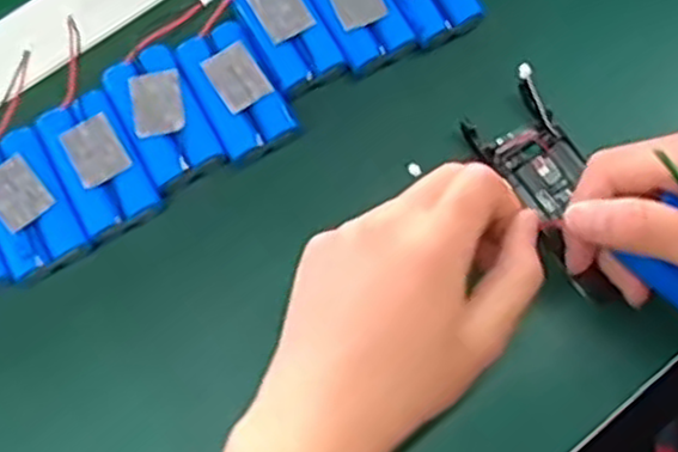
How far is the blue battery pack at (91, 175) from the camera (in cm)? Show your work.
Endpoints: (66, 107), (128, 225)
True size: about 6.2 cm
Size in the image = sqrt((128 - 66)^2 + (225 - 107)^2) = 133 px
Focal length: about 870 px
Depth = focal length * true size / size in the image = 870 * 6.2 / 133 = 40.6 cm
